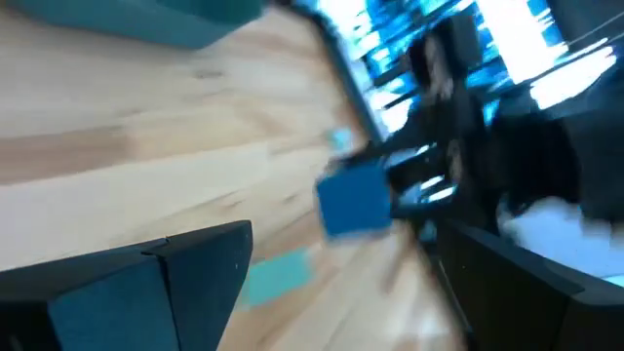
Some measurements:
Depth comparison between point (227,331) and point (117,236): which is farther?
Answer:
point (227,331)
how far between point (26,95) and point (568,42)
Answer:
around 362.1cm
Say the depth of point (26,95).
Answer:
around 18.7cm
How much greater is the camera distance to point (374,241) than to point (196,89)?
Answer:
around 18.5cm
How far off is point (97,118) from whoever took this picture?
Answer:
around 21.5cm
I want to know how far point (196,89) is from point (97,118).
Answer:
around 10.6cm
